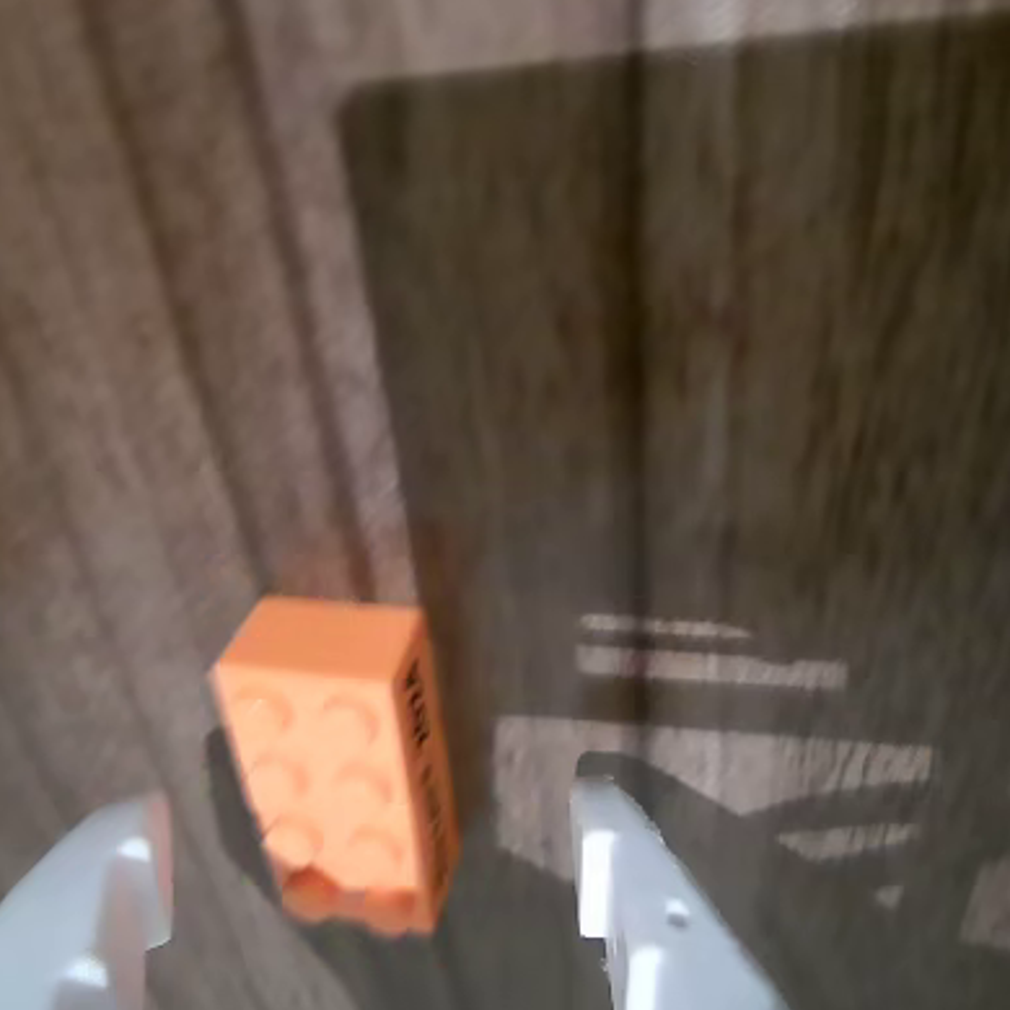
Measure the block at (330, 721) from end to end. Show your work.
Real span ≈ 3.7 cm
Edges: (313, 598), (358, 924)
Span in pixels = sqrt((358 - 313)^2 + (924 - 598)^2) = 329 px
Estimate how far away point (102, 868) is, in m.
0.08
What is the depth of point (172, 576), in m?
0.10
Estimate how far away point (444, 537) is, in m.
0.09
